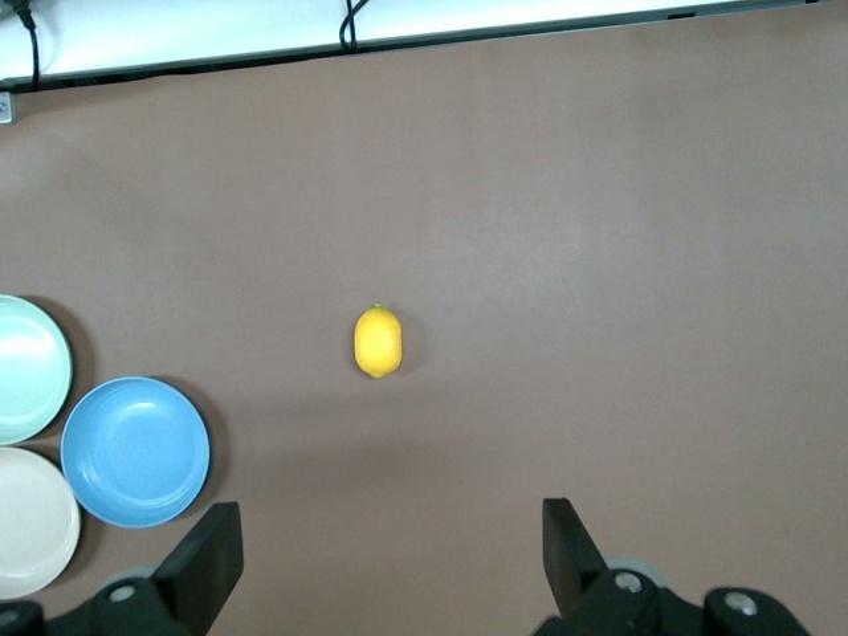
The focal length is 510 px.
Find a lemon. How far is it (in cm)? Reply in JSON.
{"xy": [378, 347], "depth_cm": 62.5}
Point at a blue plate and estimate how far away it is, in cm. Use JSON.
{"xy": [134, 437], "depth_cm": 68.9}
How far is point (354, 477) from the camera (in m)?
0.685
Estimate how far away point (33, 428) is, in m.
0.691
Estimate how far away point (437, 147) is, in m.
0.675
